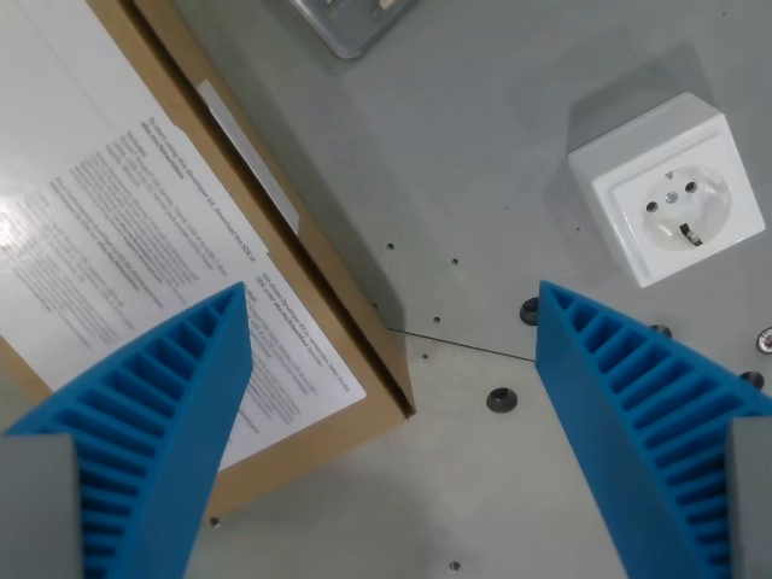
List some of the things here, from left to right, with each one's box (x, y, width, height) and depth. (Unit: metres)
brown cardboard box: [0, 0, 414, 515]; 0.298 m
white power socket: [569, 93, 196, 194]; 0.340 m

